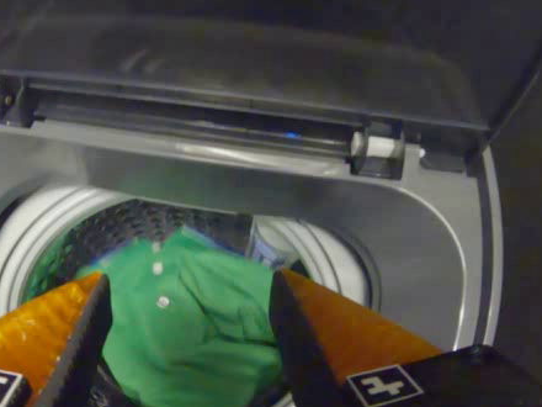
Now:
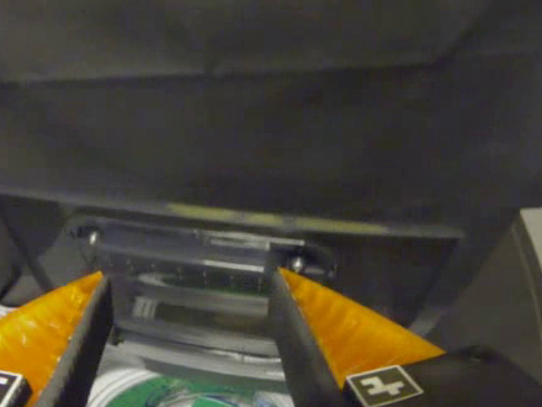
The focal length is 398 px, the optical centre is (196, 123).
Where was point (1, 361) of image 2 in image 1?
on the gripper
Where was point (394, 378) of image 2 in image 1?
on the gripper
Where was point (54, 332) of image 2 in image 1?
on the gripper
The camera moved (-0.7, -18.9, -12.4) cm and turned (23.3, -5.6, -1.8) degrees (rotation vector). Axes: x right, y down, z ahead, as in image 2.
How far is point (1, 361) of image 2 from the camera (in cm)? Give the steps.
Same point in image 1: it moves with the camera, so can't triangulate
Depth ≈ 7.7 cm
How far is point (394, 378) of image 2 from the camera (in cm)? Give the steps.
Same point in image 1: it moves with the camera, so can't triangulate
Depth ≈ 6.2 cm
